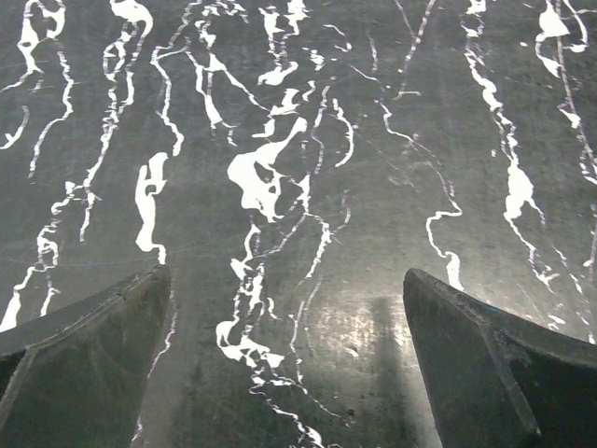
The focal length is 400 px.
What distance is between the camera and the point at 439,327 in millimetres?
115

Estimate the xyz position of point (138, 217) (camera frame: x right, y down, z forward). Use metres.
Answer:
(-0.077, -0.003, 0.193)

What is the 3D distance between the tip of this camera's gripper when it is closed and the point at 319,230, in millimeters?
45

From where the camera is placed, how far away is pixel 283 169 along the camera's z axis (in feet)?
0.657

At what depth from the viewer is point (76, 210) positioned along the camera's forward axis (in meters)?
0.196

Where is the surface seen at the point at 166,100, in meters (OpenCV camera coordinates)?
(-0.072, -0.067, 0.217)

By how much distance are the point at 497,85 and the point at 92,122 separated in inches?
8.52

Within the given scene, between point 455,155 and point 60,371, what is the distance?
0.185 metres

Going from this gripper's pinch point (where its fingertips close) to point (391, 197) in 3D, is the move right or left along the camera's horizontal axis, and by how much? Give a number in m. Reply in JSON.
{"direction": "right", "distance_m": 0.049}

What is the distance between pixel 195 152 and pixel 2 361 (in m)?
0.153

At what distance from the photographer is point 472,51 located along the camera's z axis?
0.222 m

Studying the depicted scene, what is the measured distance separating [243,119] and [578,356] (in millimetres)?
179

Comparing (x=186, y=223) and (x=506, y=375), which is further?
(x=186, y=223)

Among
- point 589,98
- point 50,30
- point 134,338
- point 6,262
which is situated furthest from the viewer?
point 50,30

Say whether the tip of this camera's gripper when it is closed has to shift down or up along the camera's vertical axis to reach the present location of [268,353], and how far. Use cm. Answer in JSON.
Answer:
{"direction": "down", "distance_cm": 3.5}

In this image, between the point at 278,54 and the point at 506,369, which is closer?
the point at 506,369

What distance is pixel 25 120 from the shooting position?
0.216m

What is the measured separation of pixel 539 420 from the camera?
2.77 inches

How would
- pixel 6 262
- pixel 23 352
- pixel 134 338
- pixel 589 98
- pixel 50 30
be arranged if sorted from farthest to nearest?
pixel 50 30
pixel 589 98
pixel 6 262
pixel 134 338
pixel 23 352

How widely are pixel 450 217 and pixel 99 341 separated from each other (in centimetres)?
15.4

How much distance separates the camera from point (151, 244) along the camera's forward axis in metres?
0.188

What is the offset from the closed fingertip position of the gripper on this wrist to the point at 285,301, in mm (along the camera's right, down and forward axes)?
(0, 15, 28)

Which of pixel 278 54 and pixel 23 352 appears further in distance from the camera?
pixel 278 54

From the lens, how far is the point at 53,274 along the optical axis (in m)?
0.184

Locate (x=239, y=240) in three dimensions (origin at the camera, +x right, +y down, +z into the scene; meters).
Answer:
(-0.028, 0.008, 0.188)

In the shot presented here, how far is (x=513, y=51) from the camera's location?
0.726ft

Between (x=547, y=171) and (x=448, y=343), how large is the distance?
130 mm
